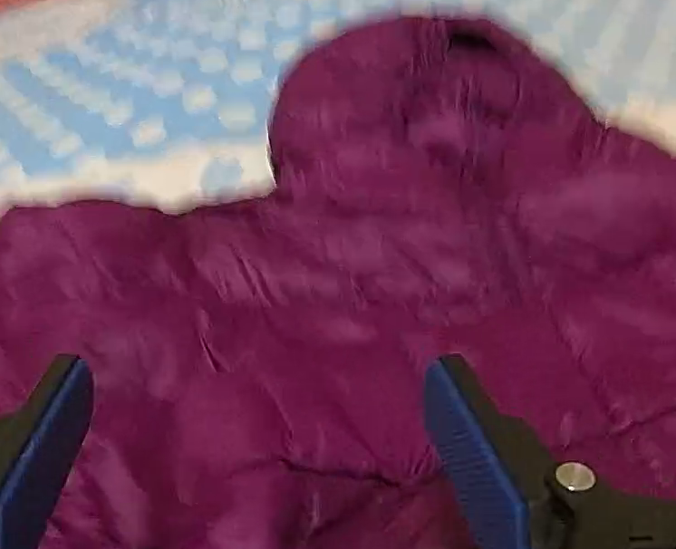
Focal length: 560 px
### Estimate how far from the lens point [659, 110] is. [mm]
380 mm

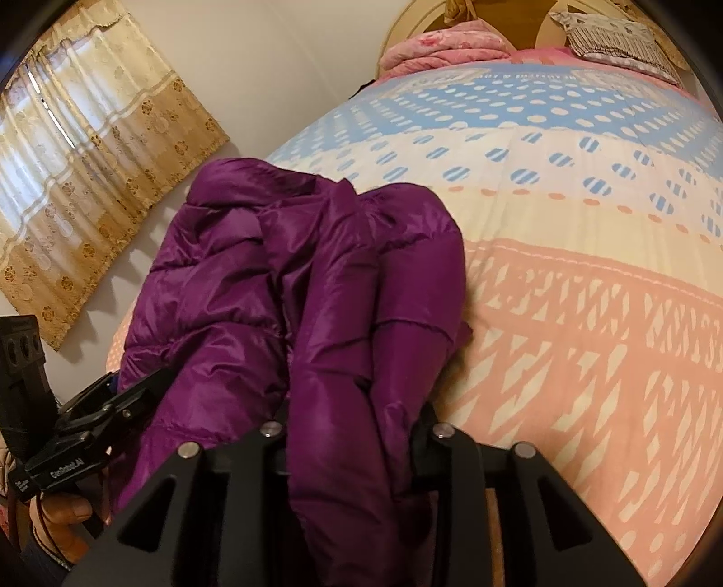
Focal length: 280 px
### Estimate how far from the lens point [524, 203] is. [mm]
182 mm

